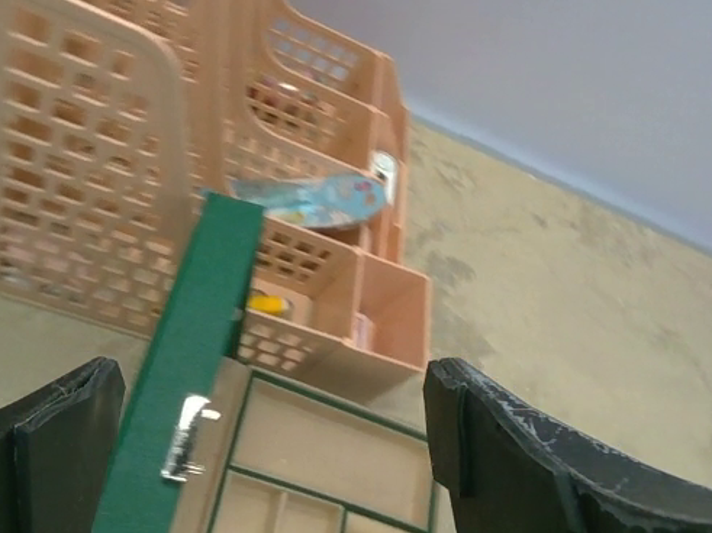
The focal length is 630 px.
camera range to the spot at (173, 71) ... 247 mm.
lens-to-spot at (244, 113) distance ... 479 mm.
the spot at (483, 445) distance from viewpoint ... 113 mm.
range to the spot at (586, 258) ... 770 mm.
